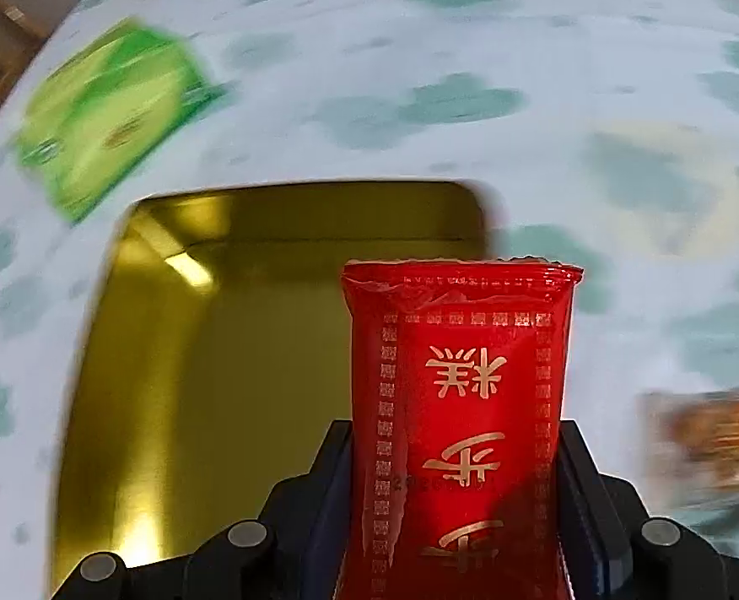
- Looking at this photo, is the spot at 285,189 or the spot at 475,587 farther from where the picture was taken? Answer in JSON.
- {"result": "spot at 285,189"}
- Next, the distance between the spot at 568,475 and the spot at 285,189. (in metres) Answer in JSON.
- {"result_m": 0.17}
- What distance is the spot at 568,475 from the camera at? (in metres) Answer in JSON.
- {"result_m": 0.09}
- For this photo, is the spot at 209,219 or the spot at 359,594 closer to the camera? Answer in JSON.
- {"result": "spot at 359,594"}
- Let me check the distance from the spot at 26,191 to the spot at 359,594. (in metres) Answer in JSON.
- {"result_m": 0.40}
